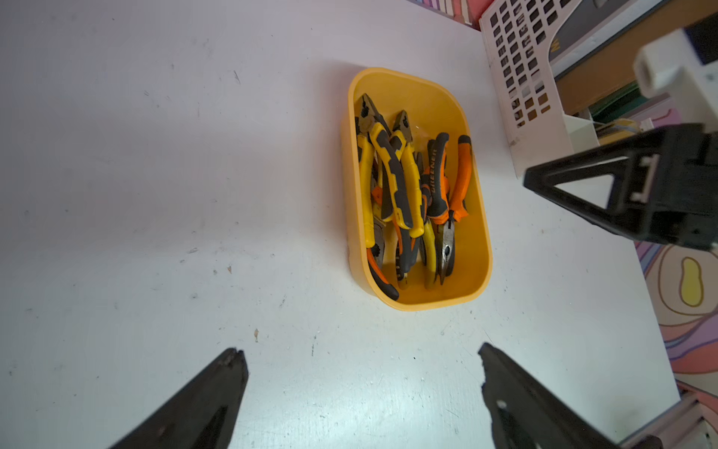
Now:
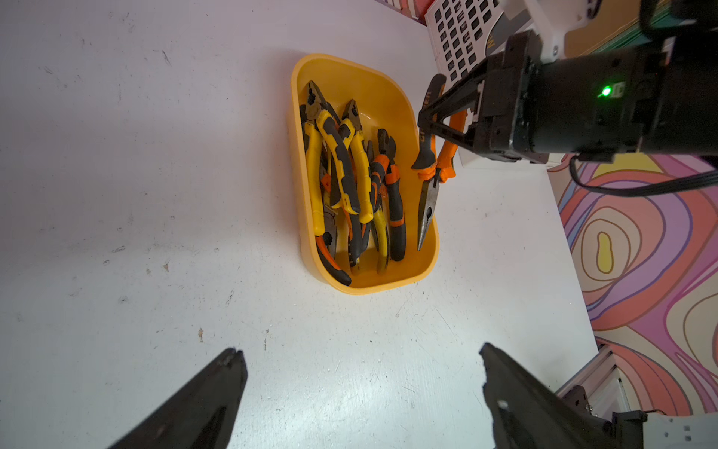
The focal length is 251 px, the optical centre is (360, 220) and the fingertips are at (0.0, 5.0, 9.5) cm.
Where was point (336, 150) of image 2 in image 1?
[389, 164]
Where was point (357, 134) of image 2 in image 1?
[408, 145]
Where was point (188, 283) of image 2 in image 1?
[247, 285]
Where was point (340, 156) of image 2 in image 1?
[393, 169]
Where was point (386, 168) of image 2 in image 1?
[436, 180]
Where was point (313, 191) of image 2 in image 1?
[365, 203]
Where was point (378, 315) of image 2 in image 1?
[422, 332]
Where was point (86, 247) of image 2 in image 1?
[167, 247]
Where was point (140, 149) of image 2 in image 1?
[212, 160]
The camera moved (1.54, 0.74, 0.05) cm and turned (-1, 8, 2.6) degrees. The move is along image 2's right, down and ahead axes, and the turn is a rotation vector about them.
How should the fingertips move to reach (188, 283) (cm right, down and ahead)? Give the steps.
Match in image 1: (247, 285)
Lens distortion: small
Corrected for the turn = (247, 285) rotated by (1, -8, -2.6) degrees = (206, 291)
Parallax in x = 206 - 188 = 18 px
Pixels from centre = 206 - 360 = -154 px
Depth = (focal length * move right - pixels from centre * move ahead) / parallax = (251 * 1.54 - (-154) * 0.05) / 18 = (386.54 - (-7.7)) / 18 = 394.24 / 18 = 21.9 cm
Right of the camera ~ -15.0 cm
Down from the camera ~ 5.2 cm
Offset = (right, down, depth) - fingertips = (-15.0, 5.2, 21.9) - (0.0, 5.0, 9.5) = (-15.0, 0.2, 12.4) cm
Between the fingers? no
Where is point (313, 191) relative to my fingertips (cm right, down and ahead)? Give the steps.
Match in image 1: (365, 203)
Lens distortion: small
Corrected for the turn = (365, 203) rotated by (1, -8, -2.6) degrees = (329, 199)
Parallax in x = 329 - 313 = 16 px
Pixels from centre = 329 - 360 = -31 px
Depth = (focal length * move right - pixels from centre * move ahead) / parallax = (251 * 1.54 - (-31) * 0.05) / 16 = (386.54 - (-1.55)) / 16 = 388.09 / 16 = 24.3 cm
Right of the camera ~ -4.5 cm
Down from the camera ~ -2.6 cm
Offset = (right, down, depth) - fingertips = (-4.5, -2.6, 24.3) - (0.0, 5.0, 9.5) = (-4.5, -7.6, 14.8) cm
Between the fingers? no
